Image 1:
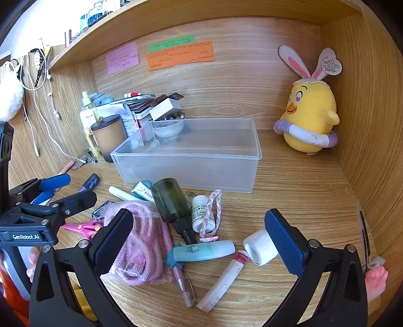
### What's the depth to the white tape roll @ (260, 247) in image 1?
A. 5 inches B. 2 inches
A. 5 inches

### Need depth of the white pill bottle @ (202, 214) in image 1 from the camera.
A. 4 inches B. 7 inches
B. 7 inches

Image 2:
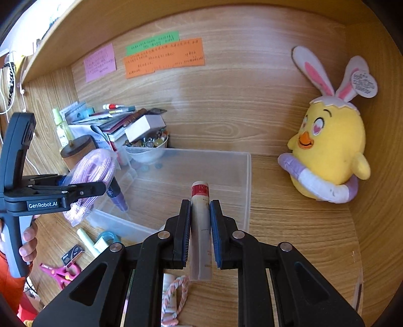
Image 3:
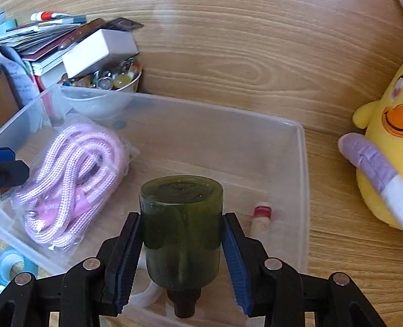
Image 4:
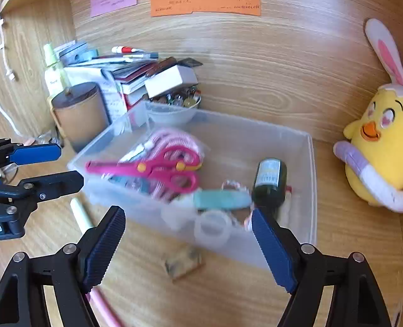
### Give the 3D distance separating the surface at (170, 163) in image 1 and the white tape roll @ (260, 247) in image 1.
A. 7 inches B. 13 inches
A. 7 inches

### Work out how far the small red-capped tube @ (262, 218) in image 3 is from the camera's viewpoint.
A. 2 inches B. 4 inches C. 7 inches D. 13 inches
C. 7 inches

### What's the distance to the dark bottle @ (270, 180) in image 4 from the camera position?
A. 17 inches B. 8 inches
B. 8 inches

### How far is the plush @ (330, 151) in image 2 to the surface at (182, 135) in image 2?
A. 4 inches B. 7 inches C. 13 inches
C. 13 inches

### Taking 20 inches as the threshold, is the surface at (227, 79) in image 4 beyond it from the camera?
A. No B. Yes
A. No

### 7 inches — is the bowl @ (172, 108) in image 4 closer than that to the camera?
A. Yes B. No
B. No

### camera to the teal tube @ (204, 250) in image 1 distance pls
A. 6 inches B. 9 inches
A. 6 inches

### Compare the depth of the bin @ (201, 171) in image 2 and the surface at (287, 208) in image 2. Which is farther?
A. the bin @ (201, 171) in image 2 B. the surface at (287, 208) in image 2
A. the bin @ (201, 171) in image 2

